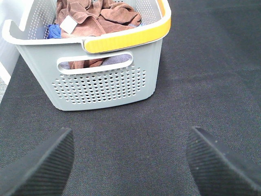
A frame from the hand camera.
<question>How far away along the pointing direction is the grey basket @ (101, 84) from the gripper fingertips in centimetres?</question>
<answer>25.0 centimeters</answer>
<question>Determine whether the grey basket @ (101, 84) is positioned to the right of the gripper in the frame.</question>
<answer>no</answer>
